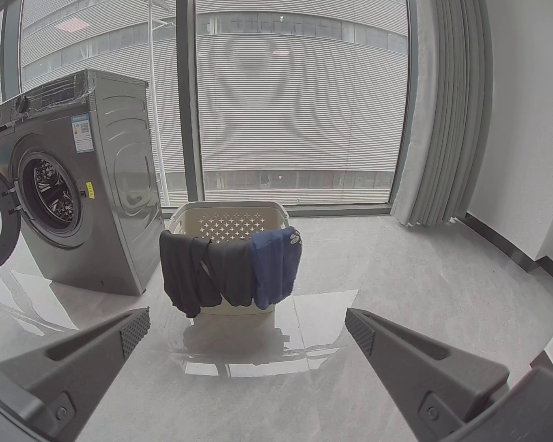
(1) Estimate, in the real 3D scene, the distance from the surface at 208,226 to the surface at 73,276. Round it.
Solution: ~66 cm.
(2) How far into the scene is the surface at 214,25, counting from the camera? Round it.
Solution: ~88 cm.
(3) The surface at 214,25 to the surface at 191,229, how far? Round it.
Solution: ~116 cm.
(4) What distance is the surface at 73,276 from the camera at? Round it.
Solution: ~65 cm.
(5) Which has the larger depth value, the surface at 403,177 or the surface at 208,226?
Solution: The surface at 403,177.
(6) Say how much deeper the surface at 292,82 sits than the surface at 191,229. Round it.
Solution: ~35 cm.
